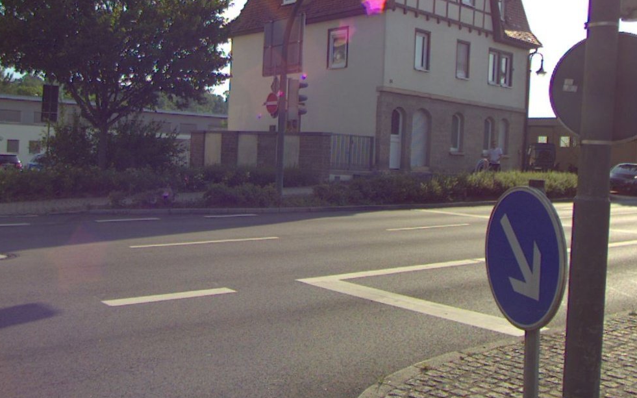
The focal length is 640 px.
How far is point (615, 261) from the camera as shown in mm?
9998

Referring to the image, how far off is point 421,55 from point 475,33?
395cm

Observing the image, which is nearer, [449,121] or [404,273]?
[404,273]

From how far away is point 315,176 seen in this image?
2242 centimetres

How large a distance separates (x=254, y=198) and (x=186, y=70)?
665cm

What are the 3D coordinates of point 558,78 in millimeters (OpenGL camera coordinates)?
(1380, 689, -4011)

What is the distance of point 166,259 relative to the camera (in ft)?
28.4

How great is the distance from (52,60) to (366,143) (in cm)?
1194

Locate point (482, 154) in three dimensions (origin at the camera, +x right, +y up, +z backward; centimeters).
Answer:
(658, 180, -2790)

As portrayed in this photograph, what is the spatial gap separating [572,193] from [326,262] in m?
5.24

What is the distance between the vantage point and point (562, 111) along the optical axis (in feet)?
13.1

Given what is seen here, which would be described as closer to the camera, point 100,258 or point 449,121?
point 100,258

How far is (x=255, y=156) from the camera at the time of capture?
24.5m

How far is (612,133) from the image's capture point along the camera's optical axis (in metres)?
3.88

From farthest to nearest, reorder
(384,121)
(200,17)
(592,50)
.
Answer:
1. (384,121)
2. (200,17)
3. (592,50)

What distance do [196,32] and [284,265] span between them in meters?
12.5

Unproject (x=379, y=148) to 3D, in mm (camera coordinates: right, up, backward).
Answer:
(2215, 1857, -24786)

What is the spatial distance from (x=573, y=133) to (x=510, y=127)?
2926 centimetres

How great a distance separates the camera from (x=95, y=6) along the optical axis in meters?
17.2

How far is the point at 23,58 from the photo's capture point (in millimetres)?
17567

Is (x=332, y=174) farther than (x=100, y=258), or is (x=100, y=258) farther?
(x=332, y=174)

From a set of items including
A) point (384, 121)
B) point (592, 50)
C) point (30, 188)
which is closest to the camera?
point (592, 50)

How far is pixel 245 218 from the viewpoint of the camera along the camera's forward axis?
1401cm
